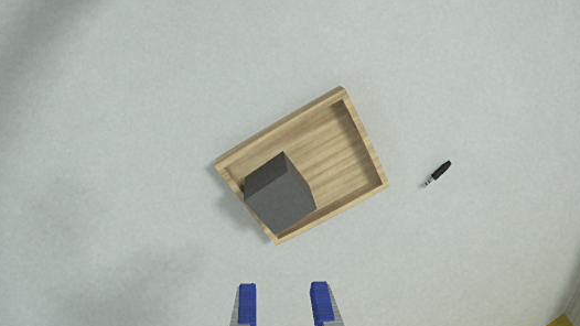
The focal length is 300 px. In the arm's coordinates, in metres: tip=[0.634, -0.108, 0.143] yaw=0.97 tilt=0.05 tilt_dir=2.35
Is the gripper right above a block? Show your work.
Block: at (278, 194)
Spot straight below the gripper: (273, 197)
Offset right in the image ≈ 0.005 m
Offset up in the image ≈ 0.002 m
Image right, in the arm's axes = (cos(yaw), sin(yaw)) = (cos(0.97), sin(0.97)) = (0.565, 0.825)
Image up, in the arm's axes = (-sin(yaw), cos(yaw)) = (-0.825, 0.565)
Move = offset right × image right + offset up × image up = 0.005 × (0.565, 0.825) + 0.002 × (-0.825, 0.565) = (0.001, 0.005) m
New position = tip + move = (0.634, -0.108) + (0.001, 0.005) = (0.635, -0.103) m
Length of the move = √(0.001² + 0.005²) = 0.005 m
Lined up (within 0.02 m)? 0.005 < 0.02, so yes
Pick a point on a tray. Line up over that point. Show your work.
Tray: at (315, 158)
Spot straight below the gripper: (273, 197)
Offset right in the image ≈ 0.038 m
Offset up in the image ≈ 0.014 m
Image right, in the arm's axes = (cos(yaw), sin(yaw)) = (cos(0.97), sin(0.97)) = (0.565, 0.825)
Image up, in the arm's axes = (-sin(yaw), cos(yaw)) = (-0.825, 0.565)
Move = offset right × image right + offset up × image up = 0.038 × (0.565, 0.825) + 0.014 × (-0.825, 0.565) = (0.010, 0.039) m
New position = tip + move = (0.634, -0.108) + (0.010, 0.039) = (0.644, -0.069) m
Length of the move = √(0.010² + 0.039²) = 0.040 m
Lined up to begin with (within 0.02 m)? 0.040 ≥ 0.02, so no
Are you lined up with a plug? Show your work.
Plug: at (438, 173)
Spot straight below the gripper: (273, 197)
Offset right in the image ≈ 0.160 m
Offset up in the image ≈ 0.002 m
Image right, in the arm's axes = (cos(yaw), sin(yaw)) = (cos(0.97), sin(0.97)) = (0.565, 0.825)
Image up, in the arm's axes = (-sin(yaw), cos(yaw)) = (-0.825, 0.565)
Move = offset right × image right + offset up × image up = 0.160 × (0.565, 0.825) + 0.002 × (-0.825, 0.565) = (0.089, 0.133) m
New position = tip + move = (0.634, -0.108) + (0.089, 0.133) = (0.723, 0.025) m
Length of the move = √(0.089² + 0.133²) = 0.160 m
Lined up (within 0.02 m)? 0.160 ≥ 0.02, so no
